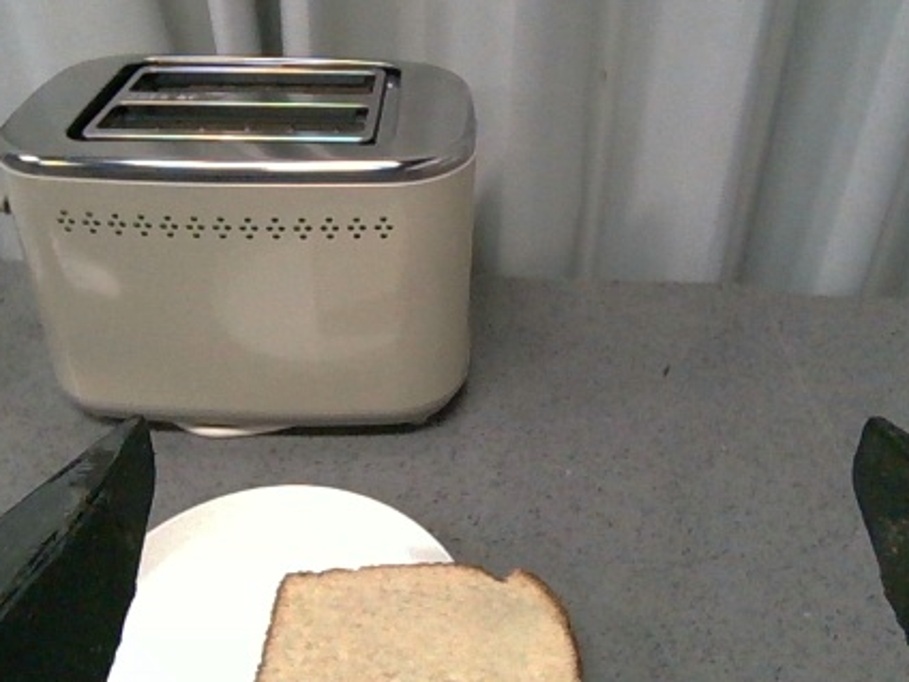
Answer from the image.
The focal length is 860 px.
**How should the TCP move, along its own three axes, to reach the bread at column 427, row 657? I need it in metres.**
0.004 m left; 0.258 m down; 0.147 m forward

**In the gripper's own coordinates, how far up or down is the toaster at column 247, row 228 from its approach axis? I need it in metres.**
0.136 m down

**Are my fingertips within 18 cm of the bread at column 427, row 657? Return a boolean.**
false

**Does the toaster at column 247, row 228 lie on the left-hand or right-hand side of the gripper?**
left

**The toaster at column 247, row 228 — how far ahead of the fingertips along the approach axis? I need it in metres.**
0.299 m

